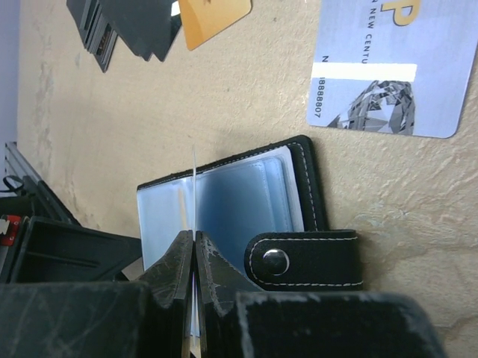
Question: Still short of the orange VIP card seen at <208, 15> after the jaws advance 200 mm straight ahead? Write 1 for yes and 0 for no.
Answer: 0

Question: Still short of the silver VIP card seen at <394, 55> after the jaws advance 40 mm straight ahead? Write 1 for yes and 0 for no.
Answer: 0

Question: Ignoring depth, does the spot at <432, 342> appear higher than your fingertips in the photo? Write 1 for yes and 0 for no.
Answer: 0

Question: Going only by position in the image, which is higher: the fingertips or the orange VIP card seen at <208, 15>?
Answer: the orange VIP card seen at <208, 15>

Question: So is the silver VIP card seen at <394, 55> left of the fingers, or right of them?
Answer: right

